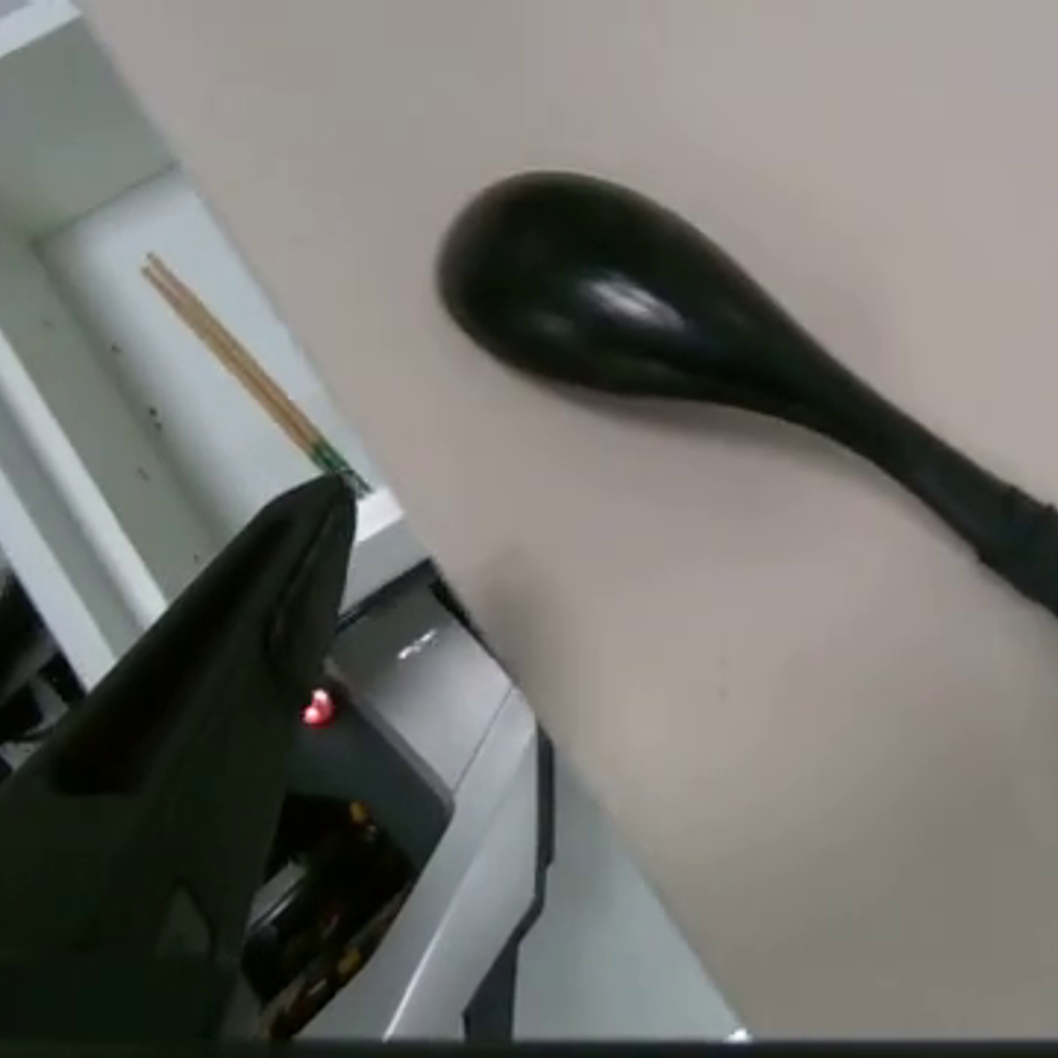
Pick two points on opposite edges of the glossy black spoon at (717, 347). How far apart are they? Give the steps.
Actual span ≈ 11.7 cm
Opposite edges: (457, 223), (1054, 508)
Apparent span = √((1054 − 457)² + (508 − 223)²) = 662 px
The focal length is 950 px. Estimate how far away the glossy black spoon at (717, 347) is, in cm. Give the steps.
Depth = focal length × actual span / apparent span = 950 × 11.7 / 662 = 16.8 cm
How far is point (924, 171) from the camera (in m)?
0.185
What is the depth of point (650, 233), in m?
0.156
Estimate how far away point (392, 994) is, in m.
0.659
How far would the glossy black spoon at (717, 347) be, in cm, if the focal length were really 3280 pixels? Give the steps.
Depth = focal length × actual span / apparent span = 3280 × 11.7 / 662 = 58.0 cm
